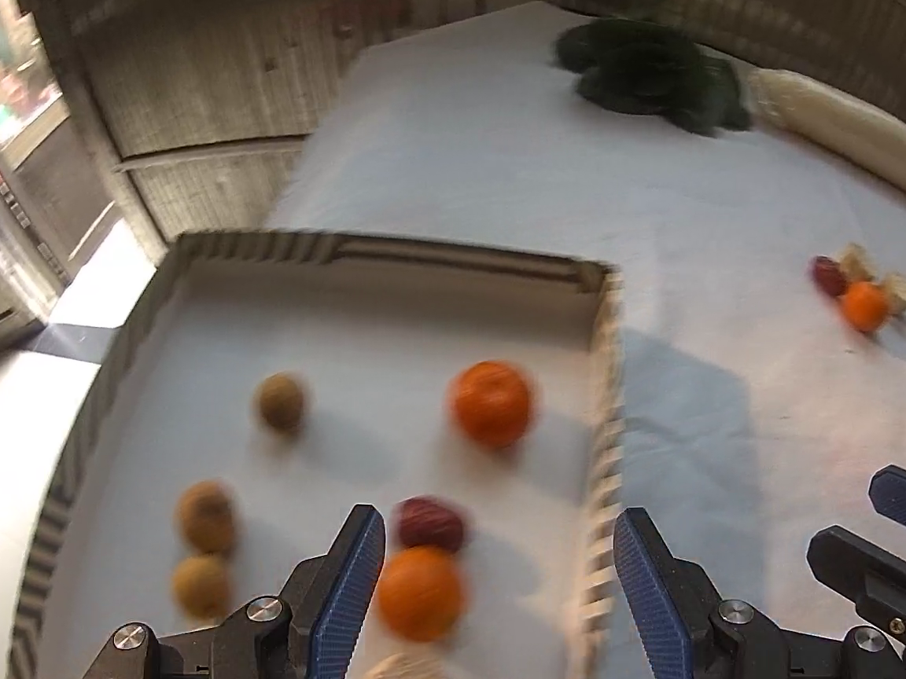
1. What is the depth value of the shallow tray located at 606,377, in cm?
~19.0 centimeters
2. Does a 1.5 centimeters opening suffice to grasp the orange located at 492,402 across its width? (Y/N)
N
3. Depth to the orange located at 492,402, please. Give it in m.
~0.175 meters
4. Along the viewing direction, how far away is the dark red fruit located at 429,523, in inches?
~6.4 inches
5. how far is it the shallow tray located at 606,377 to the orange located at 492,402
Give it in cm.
~4.9 centimeters
